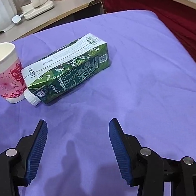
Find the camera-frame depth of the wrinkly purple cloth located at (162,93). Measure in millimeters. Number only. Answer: 172
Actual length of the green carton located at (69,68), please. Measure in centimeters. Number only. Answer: 13.3
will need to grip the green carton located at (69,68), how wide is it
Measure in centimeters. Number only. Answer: 6.0
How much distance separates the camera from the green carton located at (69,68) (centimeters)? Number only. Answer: 18.9
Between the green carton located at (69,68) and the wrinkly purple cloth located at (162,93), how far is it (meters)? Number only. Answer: 0.123
